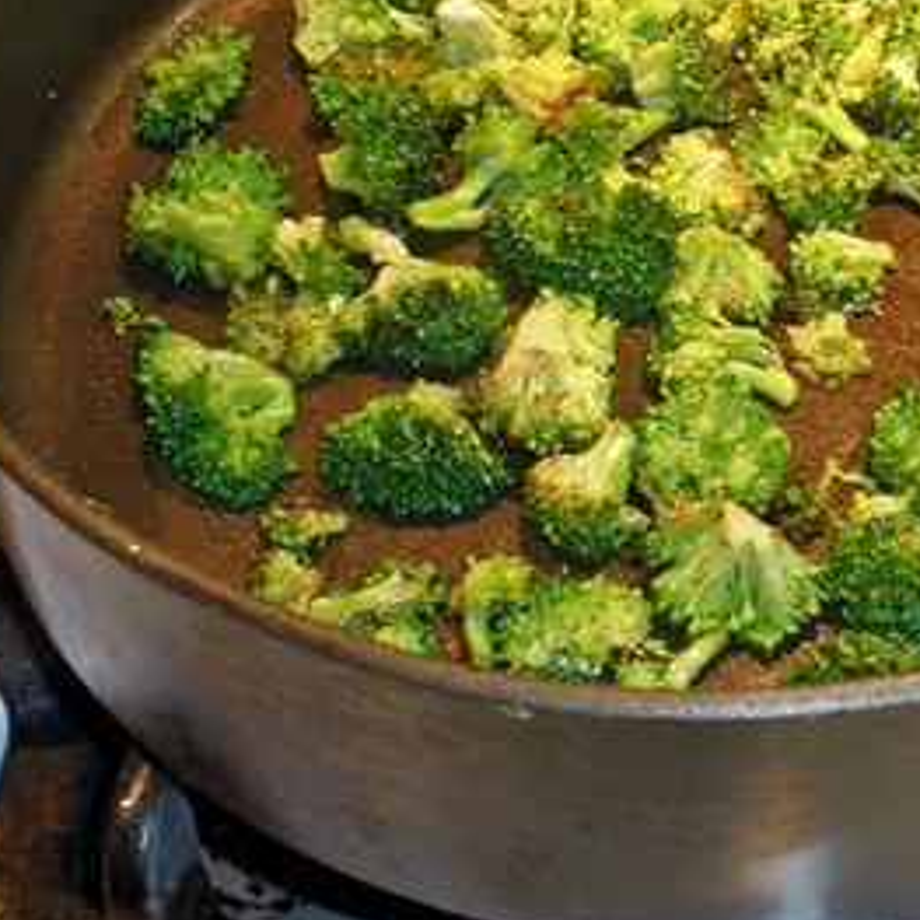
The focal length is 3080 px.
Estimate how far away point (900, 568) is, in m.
0.474
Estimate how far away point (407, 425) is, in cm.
49.7
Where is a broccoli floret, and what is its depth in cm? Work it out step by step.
Pixel: (589, 243)
Opposite edges: (487, 222), (673, 260)
Apparent size = √((673 - 487)² + (260 - 222)²) = 190 px
Real size ≈ 3.2 cm
Depth = focal length · real size / apparent size = 3080 · 3.2 / 190 = 51.9 cm
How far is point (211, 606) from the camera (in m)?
0.400
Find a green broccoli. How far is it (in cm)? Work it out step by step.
Pixel: (550, 620)
Opposite edges: (456, 603), (648, 638)
Apparent size = √((648 - 456)² + (638 - 603)²) = 195 px
Real size ≈ 3.0 cm
Depth = focal length · real size / apparent size = 3080 · 3.0 / 195 = 47.4 cm
